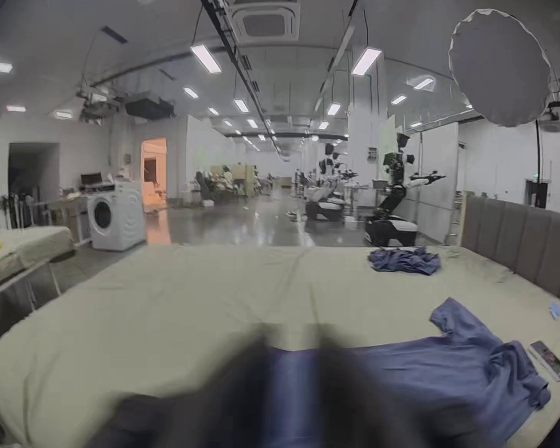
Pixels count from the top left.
<question>So how far away from us is the spot at [437, 316] in this picture (cm)? Format: JSON</question>
<answer>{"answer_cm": 45.0}</answer>
<question>Which of the spot at [460, 371] and the spot at [275, 169] is at the greater distance from the camera? Format: JSON</question>
<answer>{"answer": "spot at [275, 169]"}</answer>
<question>Distance from camera: which is greater, the spot at [173, 257] or the spot at [440, 360]? Format: JSON</question>
<answer>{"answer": "spot at [173, 257]"}</answer>
<question>Quick sanity check: the spot at [319, 217] more than 180 cm out from the camera? Format: JSON</question>
<answer>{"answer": true}</answer>
<question>How far is the spot at [173, 257] to the spot at [440, 360] (cm)? Format: JSON</question>
<answer>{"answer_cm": 103.6}</answer>
<question>Camera distance of the spot at [357, 101] (cm)? Format: JSON</question>
<answer>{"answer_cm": 562.3}</answer>
<question>Tell me the distance between the spot at [437, 316] and the spot at [319, 217]. Report lengths in cm. Format: JSON</question>
<answer>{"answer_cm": 396.1}</answer>
